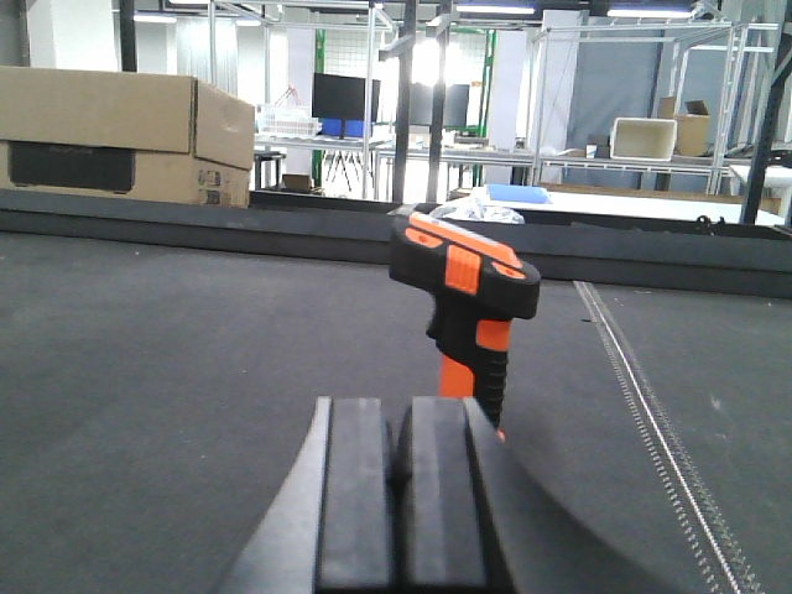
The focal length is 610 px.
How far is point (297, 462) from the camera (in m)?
0.10
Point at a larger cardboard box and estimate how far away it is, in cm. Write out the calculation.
Position in the image: (128, 135)
Edges: (121, 195), (129, 73)
Span in pixels = √((129 - 121)² + (195 - 73)²) = 122 px
True span ≈ 21.2 cm
Distance from the camera = focal length · true span / span in pixels = 610 · 21.2 / 122 = 106.0 cm
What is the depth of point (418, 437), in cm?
10.3
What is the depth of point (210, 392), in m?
0.53
